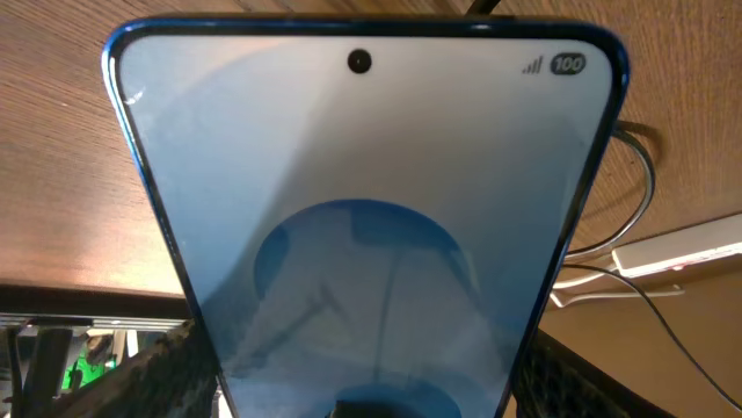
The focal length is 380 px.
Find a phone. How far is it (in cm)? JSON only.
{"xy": [366, 151], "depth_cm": 6.0}
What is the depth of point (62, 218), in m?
0.203
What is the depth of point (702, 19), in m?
0.131
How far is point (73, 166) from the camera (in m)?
0.164
